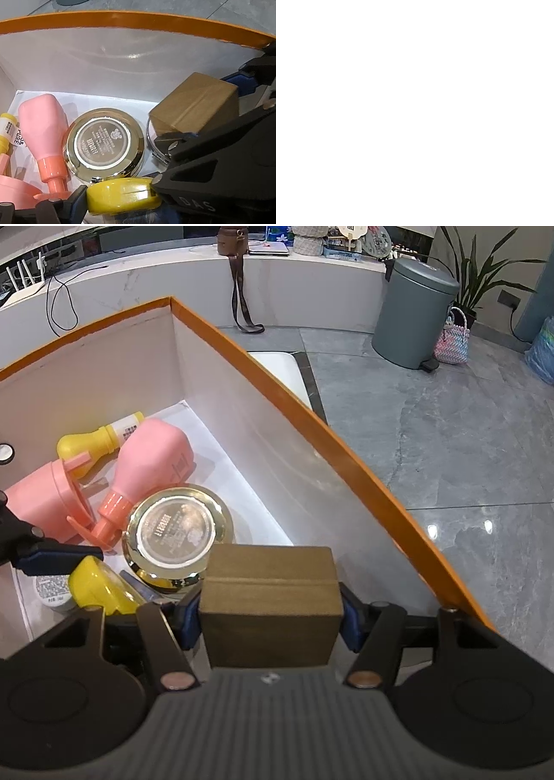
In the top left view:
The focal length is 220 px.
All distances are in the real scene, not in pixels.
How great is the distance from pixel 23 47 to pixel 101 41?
83 millimetres

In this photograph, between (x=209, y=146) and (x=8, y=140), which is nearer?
(x=209, y=146)

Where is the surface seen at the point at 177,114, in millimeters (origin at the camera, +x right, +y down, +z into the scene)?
(27, 2, 152)

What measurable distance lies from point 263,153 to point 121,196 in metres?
0.083

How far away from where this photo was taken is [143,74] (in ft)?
0.703

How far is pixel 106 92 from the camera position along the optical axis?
24.7cm

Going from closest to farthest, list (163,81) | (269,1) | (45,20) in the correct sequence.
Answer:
(45,20) < (163,81) < (269,1)

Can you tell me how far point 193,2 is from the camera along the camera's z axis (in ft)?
3.588

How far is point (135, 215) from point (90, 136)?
0.079m

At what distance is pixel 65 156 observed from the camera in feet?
0.618

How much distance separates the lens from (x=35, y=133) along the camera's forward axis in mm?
185

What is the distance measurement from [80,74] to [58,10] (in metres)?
1.082

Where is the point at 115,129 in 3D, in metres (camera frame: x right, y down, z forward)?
(-0.020, 0.015, 0.198)

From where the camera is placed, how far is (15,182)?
15.1 centimetres

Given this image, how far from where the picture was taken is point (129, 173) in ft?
0.597

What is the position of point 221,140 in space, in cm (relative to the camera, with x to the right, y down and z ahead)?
(3.7, 1.2, 9.3)

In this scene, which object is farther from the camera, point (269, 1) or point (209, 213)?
point (269, 1)

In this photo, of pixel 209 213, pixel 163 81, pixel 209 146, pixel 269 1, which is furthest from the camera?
pixel 269 1

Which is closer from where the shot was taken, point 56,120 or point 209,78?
point 209,78

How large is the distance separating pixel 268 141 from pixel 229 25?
11.5cm

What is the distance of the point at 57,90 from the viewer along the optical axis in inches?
10.03

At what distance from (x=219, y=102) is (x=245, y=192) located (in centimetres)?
9.9

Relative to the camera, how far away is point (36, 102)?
0.640 ft
